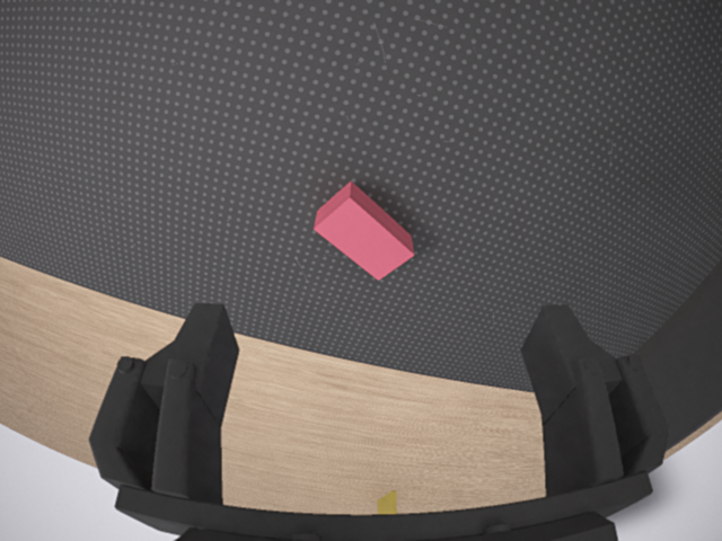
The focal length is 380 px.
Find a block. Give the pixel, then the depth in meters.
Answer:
(363, 231), 0.301 meters

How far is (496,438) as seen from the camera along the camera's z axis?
2140 mm

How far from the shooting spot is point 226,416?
6.469 ft

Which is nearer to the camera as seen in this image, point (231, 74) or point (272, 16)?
point (272, 16)

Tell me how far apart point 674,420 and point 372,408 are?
1.58 m

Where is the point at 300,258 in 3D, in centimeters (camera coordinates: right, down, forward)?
(-5.7, -1.1, 35.5)

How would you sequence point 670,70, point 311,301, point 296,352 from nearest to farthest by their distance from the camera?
point 670,70, point 311,301, point 296,352

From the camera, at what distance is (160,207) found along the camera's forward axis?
0.32 meters

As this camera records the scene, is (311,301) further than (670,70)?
Yes

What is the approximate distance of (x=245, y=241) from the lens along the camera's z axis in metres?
0.34

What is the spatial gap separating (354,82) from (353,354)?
308 millimetres

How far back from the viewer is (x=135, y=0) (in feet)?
0.64

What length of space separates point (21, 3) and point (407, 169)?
14.82 inches

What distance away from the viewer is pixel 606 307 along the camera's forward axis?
39.7 centimetres

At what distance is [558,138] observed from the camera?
0.27 metres

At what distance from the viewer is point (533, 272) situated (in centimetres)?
36.3

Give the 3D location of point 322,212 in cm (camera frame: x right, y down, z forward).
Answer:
(-3.2, -4.8, 30.9)

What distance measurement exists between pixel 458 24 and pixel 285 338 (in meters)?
0.36
